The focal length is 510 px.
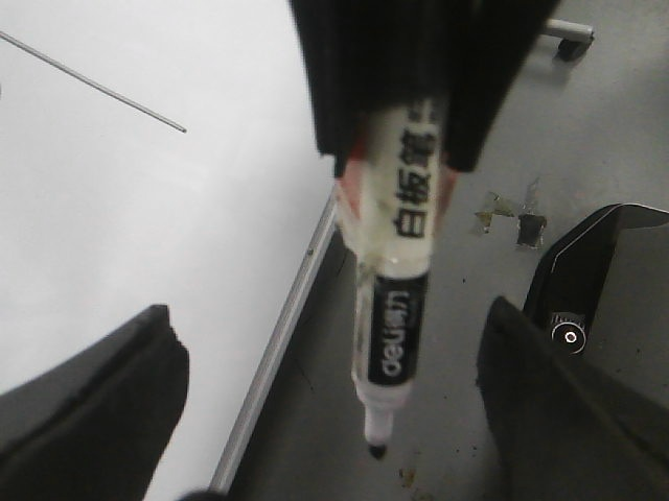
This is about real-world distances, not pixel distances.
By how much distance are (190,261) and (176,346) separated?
0.257 m

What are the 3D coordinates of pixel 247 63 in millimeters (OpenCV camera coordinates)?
(-62, -116, 364)

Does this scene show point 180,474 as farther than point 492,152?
No

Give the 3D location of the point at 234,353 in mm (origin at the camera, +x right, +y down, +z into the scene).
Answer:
(-77, 97, 395)

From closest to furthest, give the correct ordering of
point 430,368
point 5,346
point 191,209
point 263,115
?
1. point 5,346
2. point 191,209
3. point 263,115
4. point 430,368

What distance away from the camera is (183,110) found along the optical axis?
0.341 m

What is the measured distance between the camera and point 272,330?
0.414 meters

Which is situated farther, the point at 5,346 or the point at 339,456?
the point at 339,456

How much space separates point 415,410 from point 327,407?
0.615ft

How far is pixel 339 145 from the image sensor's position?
9.2 centimetres

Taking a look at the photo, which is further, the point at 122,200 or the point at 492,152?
the point at 492,152

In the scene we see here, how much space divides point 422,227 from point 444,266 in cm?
102.8

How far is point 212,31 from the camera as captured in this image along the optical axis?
0.346 metres

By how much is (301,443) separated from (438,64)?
1131mm

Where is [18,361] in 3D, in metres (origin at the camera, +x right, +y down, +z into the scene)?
(-0.185, 0.078, 0.301)

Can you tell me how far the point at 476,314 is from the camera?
105.9cm

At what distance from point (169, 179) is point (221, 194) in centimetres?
3.9

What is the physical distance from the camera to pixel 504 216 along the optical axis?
1093 mm

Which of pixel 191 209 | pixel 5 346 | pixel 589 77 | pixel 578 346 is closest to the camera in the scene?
pixel 5 346

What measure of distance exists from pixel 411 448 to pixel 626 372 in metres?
0.511

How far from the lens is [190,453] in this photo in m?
0.385

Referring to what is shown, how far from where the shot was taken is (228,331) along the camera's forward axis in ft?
1.274

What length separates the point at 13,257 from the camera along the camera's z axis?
29.2 centimetres
